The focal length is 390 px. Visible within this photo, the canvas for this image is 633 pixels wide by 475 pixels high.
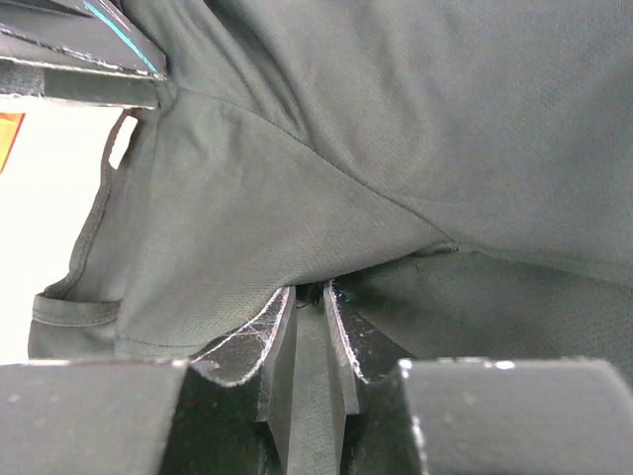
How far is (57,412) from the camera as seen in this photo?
0.104ft

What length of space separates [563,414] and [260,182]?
0.510 ft

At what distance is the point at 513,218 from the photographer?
5.11 inches

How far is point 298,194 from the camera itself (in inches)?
6.40

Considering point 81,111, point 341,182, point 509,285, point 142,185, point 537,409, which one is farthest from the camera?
point 81,111

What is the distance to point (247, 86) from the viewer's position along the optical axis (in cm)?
18.5

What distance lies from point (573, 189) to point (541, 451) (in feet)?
0.39

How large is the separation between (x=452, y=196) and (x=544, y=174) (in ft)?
0.10

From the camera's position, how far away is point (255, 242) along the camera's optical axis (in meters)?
0.17

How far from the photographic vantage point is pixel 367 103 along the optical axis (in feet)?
0.50

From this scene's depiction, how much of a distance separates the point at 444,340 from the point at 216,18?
0.583ft

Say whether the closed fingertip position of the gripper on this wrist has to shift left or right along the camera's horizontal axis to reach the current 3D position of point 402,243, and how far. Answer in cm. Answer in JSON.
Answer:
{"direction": "right", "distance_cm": 3.3}

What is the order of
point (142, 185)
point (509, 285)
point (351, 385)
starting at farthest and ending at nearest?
point (142, 185) > point (509, 285) > point (351, 385)

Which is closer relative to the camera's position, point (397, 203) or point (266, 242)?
point (397, 203)

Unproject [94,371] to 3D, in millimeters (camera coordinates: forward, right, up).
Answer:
(34, -20, -12)

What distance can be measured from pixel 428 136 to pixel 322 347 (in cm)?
9.2

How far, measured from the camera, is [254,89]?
0.592 feet

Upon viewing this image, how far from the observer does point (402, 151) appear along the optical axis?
14.2 centimetres

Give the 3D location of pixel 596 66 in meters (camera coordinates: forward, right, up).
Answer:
(0.124, 0.091, 0.056)

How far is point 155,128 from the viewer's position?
224mm

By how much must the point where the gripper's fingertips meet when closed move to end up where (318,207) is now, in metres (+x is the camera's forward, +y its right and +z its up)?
(0.007, 0.004, 0.033)

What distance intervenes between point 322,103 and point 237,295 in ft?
0.29

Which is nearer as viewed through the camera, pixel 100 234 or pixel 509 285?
pixel 509 285

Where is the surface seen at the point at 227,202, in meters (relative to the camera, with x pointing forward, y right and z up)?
(0.183, -0.041, 0.017)

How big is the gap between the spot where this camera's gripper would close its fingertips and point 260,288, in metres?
0.02

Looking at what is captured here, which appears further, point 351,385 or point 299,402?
point 299,402

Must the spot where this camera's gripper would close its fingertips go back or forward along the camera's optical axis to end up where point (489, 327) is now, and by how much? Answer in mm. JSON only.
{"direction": "back", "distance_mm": 19}
